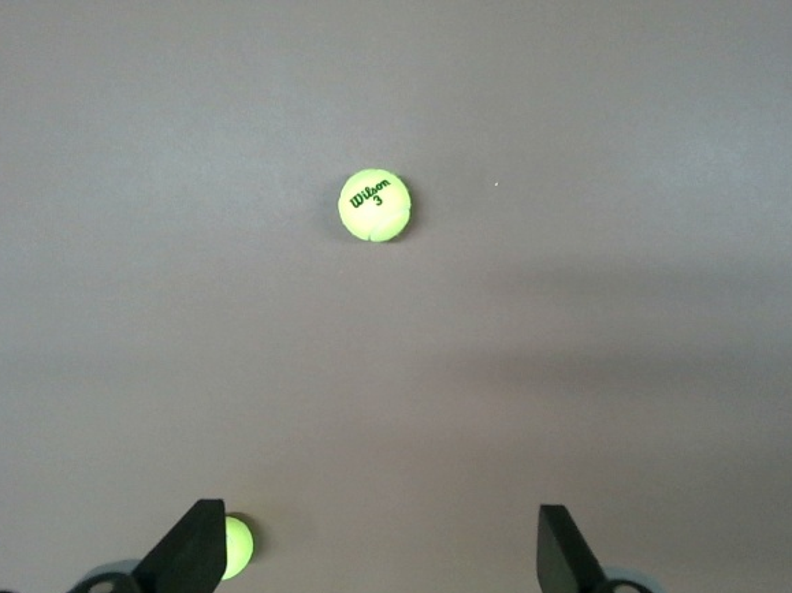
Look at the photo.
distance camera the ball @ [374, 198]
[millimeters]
~484 mm
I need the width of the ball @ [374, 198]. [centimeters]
~6.7 cm
